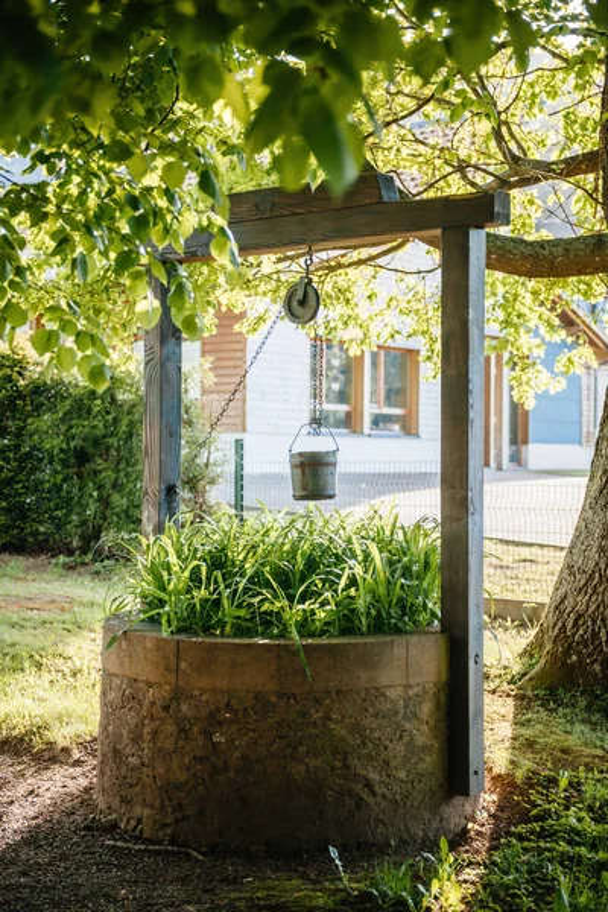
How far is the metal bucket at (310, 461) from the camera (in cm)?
507.0
